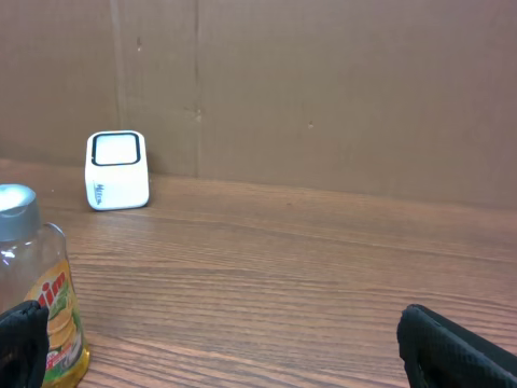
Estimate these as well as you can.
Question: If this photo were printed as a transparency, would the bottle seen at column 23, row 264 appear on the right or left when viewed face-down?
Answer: Right.

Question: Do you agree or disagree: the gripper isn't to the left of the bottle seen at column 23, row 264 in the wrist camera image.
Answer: Agree.

